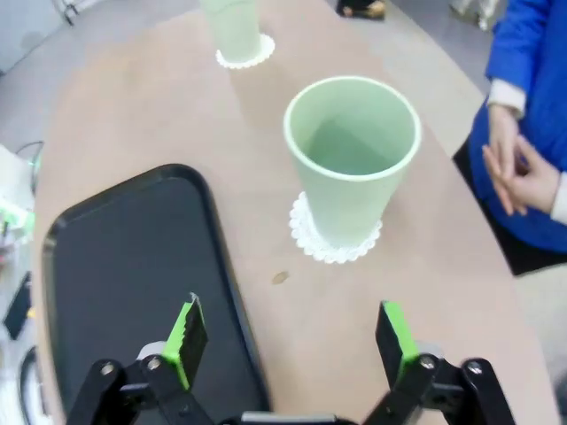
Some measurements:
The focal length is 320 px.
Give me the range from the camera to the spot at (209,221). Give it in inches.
~13.7 inches
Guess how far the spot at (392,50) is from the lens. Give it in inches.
~64.7 inches
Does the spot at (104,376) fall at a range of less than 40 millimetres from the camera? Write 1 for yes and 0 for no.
0
